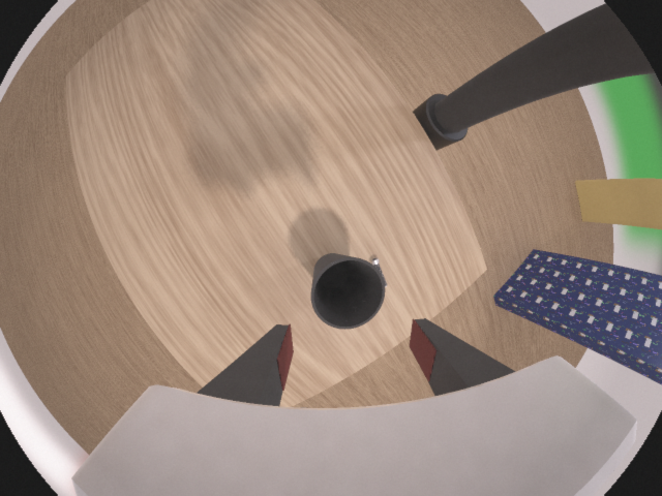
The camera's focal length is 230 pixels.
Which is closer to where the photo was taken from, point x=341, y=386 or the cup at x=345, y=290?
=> the cup at x=345, y=290
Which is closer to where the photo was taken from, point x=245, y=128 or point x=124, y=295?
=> point x=245, y=128
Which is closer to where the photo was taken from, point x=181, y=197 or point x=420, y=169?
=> point x=181, y=197
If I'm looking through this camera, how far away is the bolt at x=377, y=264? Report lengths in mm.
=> 320 mm
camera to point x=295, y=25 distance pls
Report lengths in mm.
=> 259 mm
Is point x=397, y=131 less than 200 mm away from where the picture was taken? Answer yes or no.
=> no
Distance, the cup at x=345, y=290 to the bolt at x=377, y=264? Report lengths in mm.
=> 60 mm
